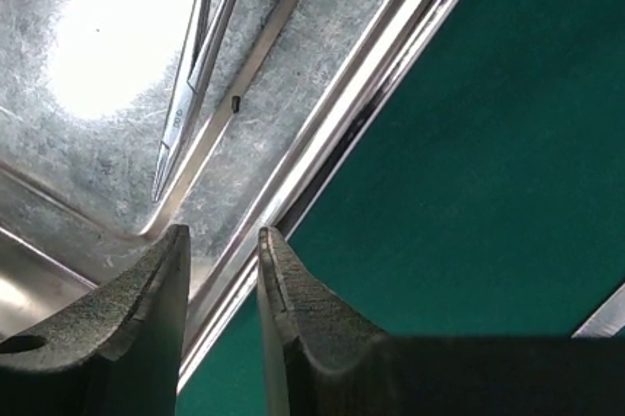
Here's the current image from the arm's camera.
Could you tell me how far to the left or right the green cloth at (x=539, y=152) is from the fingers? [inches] Right 3.8 inches
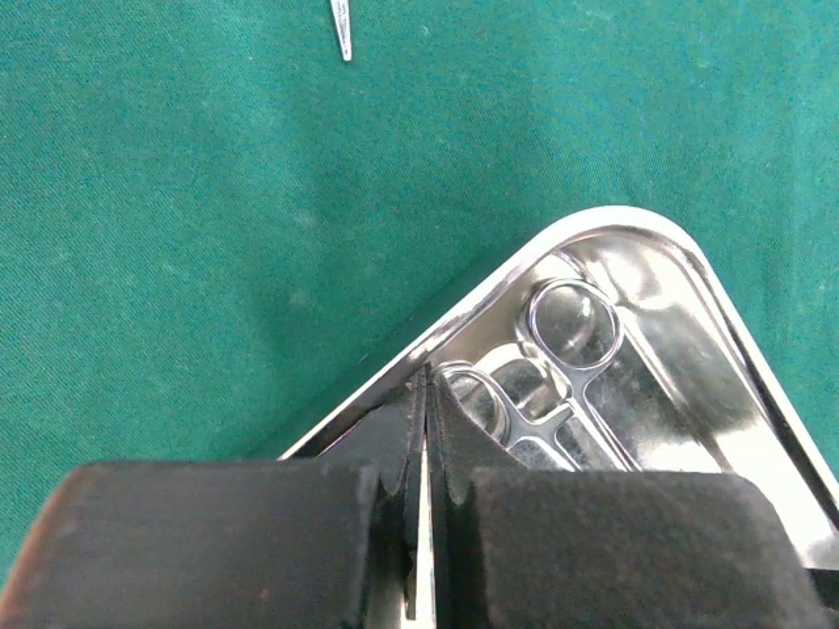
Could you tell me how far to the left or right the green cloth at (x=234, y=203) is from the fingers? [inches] Left 1.9 inches
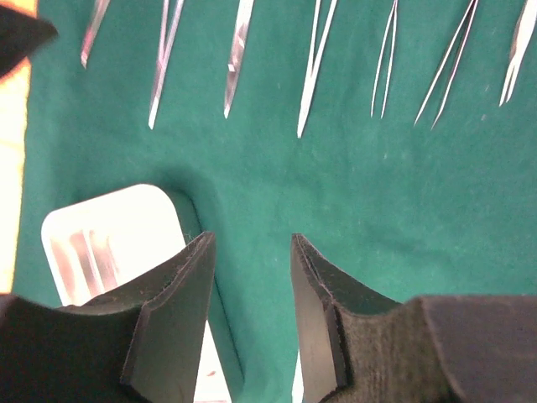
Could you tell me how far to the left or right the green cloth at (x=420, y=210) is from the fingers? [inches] Right 5.1 inches
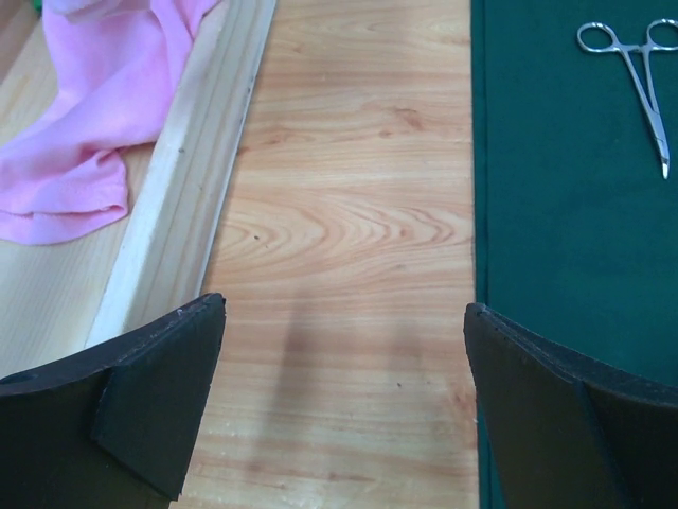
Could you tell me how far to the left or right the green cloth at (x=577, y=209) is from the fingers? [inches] Right 4.9 inches
